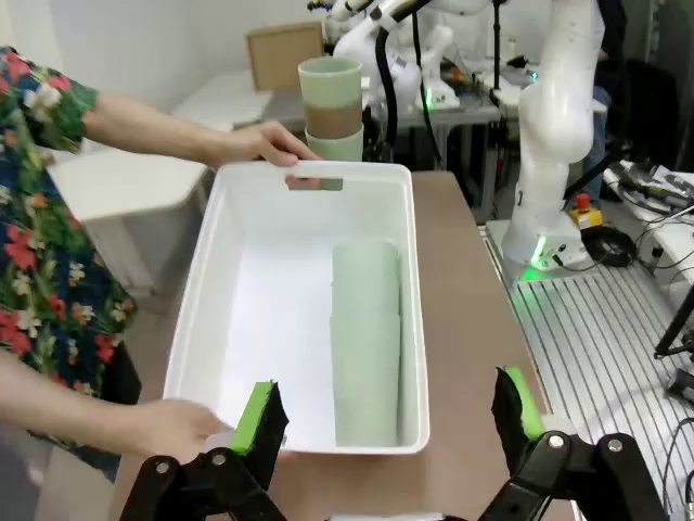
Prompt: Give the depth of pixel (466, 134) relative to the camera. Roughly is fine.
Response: 225 cm

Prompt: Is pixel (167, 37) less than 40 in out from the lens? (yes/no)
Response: no

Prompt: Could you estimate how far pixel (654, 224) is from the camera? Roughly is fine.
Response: 82 cm

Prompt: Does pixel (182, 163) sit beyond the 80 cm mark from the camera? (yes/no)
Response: yes

